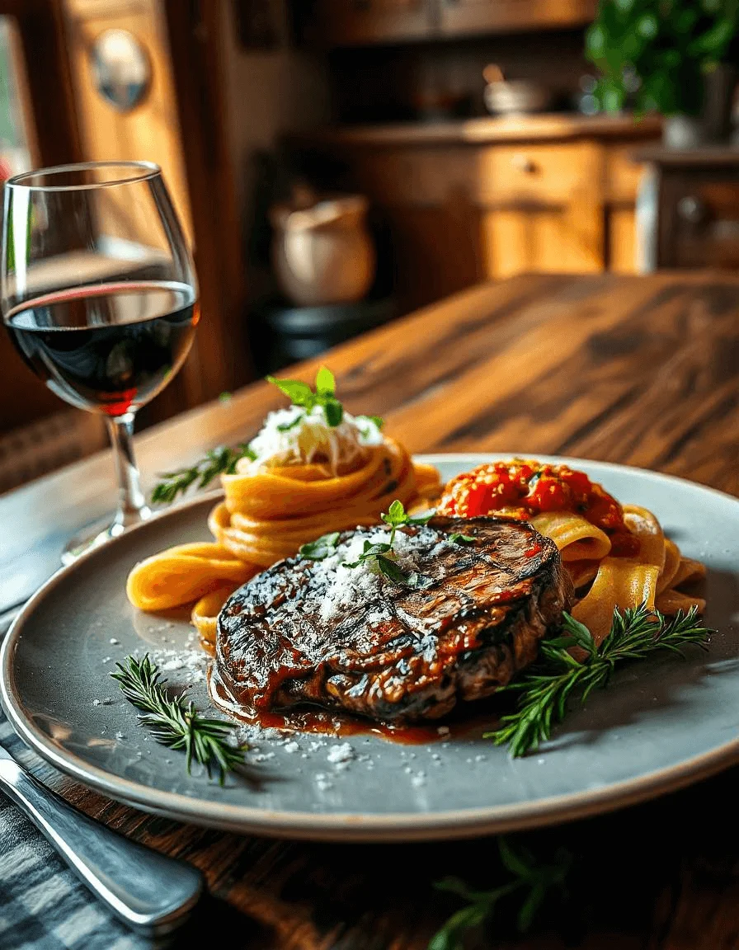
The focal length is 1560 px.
[request] what length is the grilled steak seen at (393, 623)
A) 12.5 cm B) 7.5 cm
[reply] A
